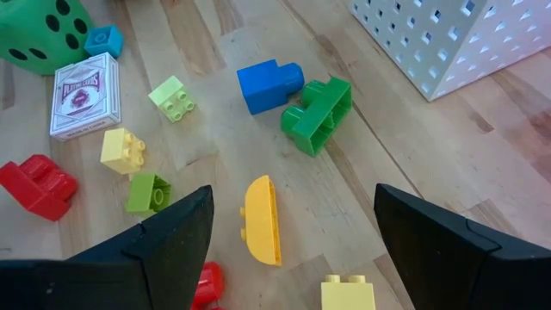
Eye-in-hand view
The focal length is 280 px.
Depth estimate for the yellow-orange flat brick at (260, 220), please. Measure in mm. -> About 200 mm
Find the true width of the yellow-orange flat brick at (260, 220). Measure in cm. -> About 2.4 cm
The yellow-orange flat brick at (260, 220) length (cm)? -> About 5.9 cm
